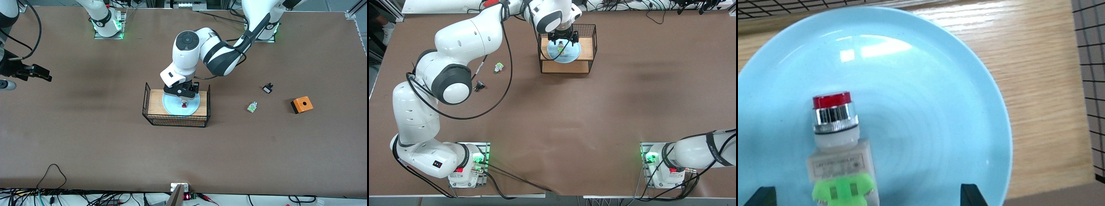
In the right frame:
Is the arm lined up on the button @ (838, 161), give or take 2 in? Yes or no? Yes
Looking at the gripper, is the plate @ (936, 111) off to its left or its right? Right for the plate @ (936, 111).
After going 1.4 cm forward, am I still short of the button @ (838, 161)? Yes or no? Yes
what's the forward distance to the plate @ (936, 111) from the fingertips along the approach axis Looks like 0.058 m.
